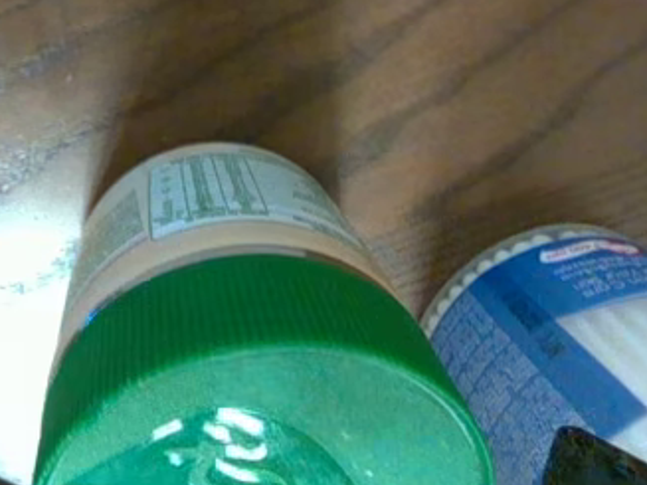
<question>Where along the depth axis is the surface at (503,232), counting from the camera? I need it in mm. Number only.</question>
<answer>180</answer>
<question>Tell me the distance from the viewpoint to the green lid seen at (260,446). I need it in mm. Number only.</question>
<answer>86</answer>
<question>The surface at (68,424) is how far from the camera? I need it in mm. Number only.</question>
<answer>79</answer>
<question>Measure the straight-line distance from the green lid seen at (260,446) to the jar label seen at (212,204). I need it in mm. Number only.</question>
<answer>47</answer>
